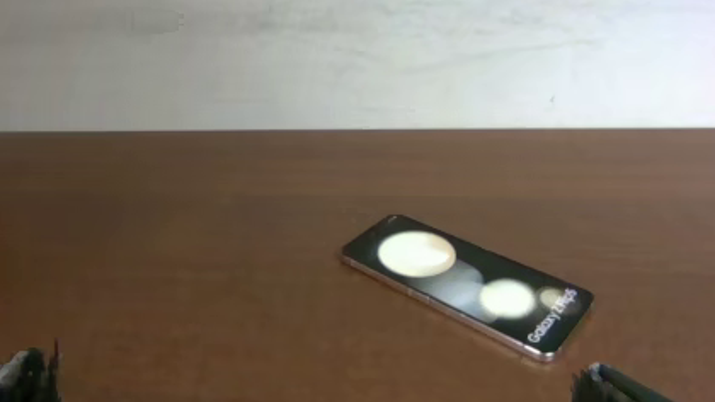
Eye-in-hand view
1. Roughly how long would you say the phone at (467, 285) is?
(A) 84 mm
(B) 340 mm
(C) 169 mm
C
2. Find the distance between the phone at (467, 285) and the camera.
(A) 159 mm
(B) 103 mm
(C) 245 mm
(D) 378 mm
D
